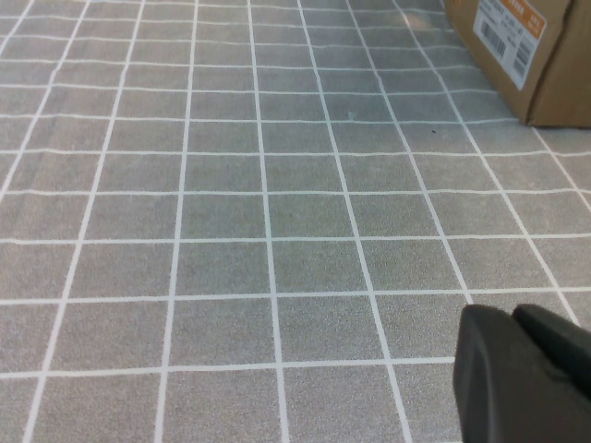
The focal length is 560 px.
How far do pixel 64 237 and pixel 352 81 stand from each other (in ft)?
0.818

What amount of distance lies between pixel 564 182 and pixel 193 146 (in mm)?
236

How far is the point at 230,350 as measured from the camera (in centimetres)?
25.0

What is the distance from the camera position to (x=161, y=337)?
254 mm

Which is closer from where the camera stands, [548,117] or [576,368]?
[576,368]

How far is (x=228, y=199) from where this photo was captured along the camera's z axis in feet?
1.068

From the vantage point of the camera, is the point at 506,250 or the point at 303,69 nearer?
the point at 506,250

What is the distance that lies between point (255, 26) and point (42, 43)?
17.8 centimetres

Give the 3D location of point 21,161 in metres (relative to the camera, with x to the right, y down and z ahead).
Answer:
(-0.163, -0.044, 0.341)

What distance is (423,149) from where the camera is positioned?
374 millimetres

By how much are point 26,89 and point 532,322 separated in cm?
39.9

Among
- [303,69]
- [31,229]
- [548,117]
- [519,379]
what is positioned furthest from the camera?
[303,69]

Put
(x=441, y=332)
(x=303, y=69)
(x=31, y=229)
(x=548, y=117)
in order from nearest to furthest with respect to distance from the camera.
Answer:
1. (x=441, y=332)
2. (x=31, y=229)
3. (x=548, y=117)
4. (x=303, y=69)

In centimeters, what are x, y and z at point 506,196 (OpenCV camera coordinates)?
(13.0, -2.3, 34.2)

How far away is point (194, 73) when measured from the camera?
0.433 metres

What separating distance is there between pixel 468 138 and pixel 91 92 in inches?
10.52

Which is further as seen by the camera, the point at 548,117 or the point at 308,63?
the point at 308,63

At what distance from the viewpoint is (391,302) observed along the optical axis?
276 millimetres

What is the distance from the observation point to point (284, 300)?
0.273 metres

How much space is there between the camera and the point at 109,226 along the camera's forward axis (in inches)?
11.98

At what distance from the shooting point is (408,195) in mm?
338

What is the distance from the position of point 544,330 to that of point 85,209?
0.885ft

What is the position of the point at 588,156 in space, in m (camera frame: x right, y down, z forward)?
(0.198, -0.052, 0.379)
